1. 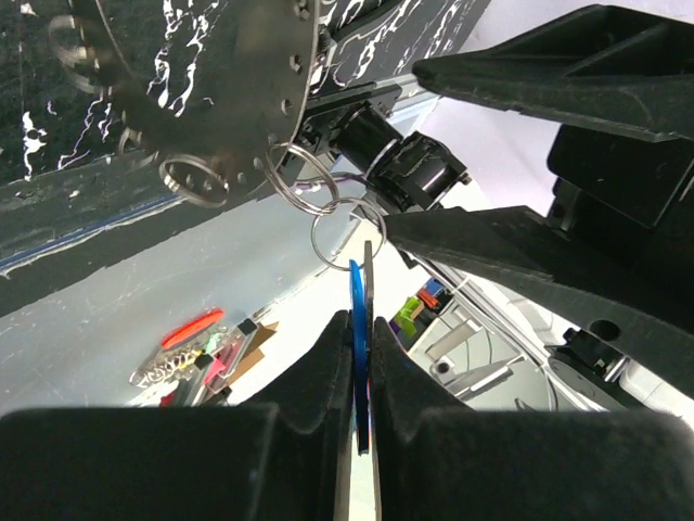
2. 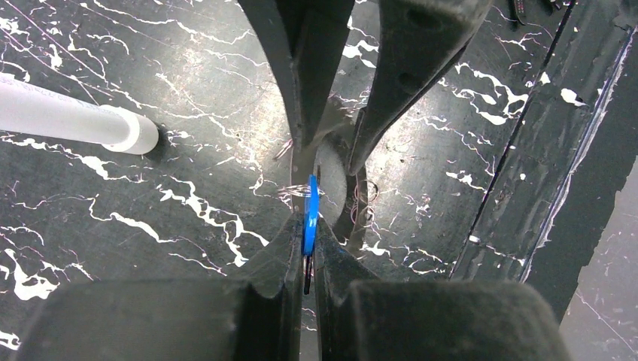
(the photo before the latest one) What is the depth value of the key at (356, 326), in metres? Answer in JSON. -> {"answer_m": 0.113}
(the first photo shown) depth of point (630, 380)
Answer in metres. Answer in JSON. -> {"answer_m": 0.421}
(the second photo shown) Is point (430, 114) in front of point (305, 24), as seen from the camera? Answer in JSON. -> {"answer": false}
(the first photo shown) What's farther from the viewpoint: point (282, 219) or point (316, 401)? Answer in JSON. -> {"answer": "point (282, 219)"}
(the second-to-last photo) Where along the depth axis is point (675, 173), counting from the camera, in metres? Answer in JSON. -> {"answer_m": 0.144}
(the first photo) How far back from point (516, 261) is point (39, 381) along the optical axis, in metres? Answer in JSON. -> {"answer_m": 0.290}
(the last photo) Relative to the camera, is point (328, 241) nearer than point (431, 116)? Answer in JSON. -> {"answer": true}
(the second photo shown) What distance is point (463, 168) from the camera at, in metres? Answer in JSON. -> {"answer_m": 0.308}
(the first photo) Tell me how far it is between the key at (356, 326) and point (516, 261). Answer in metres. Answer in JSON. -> {"answer_m": 0.068}
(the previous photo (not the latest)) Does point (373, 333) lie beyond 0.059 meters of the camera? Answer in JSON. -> {"answer": true}
